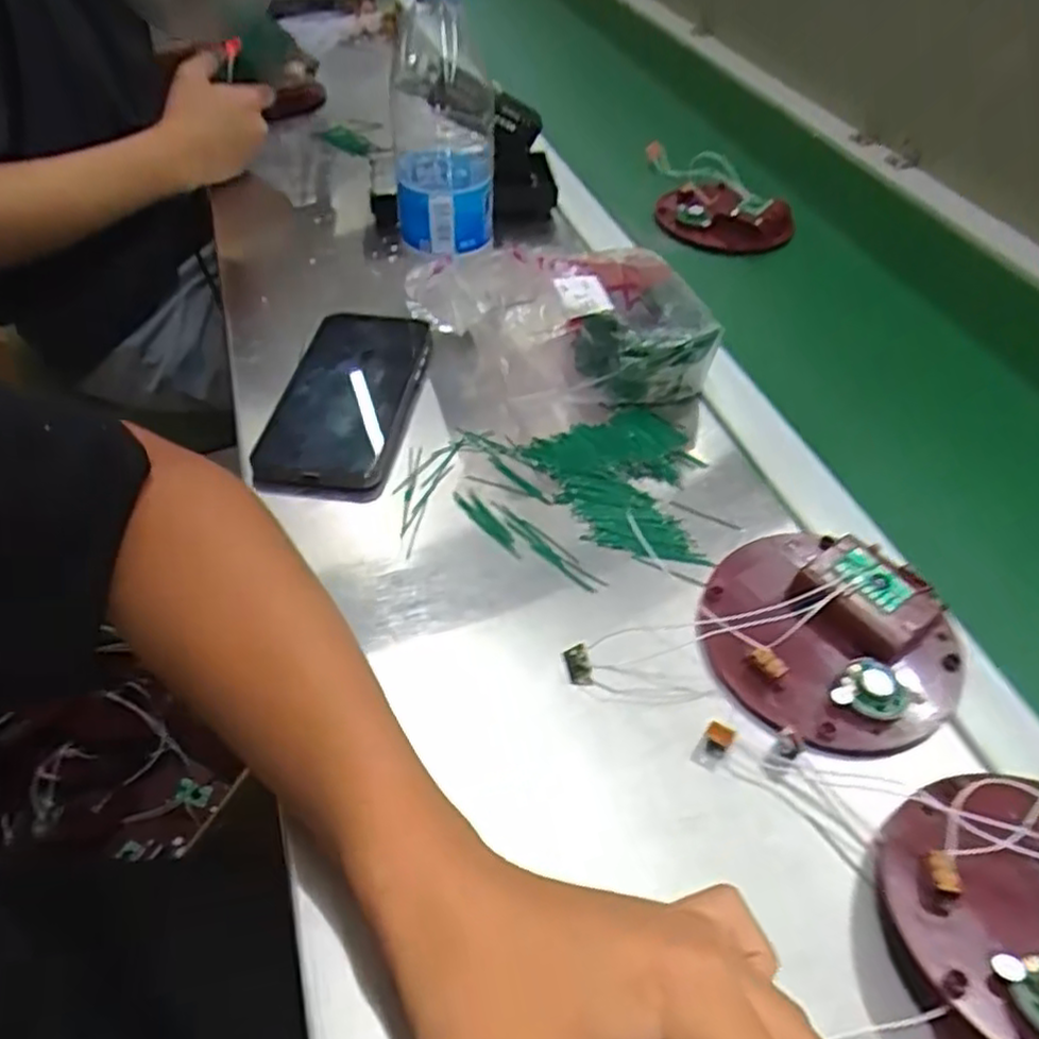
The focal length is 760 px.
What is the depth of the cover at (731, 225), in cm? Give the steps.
Opposite edges: (656, 202), (791, 237)
Physical size ≈ 12.4 cm
Size in the image = √((791 - 656)² + (237 - 202)²) = 139 px
Depth = focal length · physical size / size in the image = 760 · 12.4 / 139 = 67.8 cm
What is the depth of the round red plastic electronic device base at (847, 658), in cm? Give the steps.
Opposite edges: (699, 645), (961, 645)
Physical size ≈ 12.6 cm
Size in the image = 961 - 699 = 262 px
Depth = focal length · physical size / size in the image = 760 · 12.6 / 262 = 36.5 cm
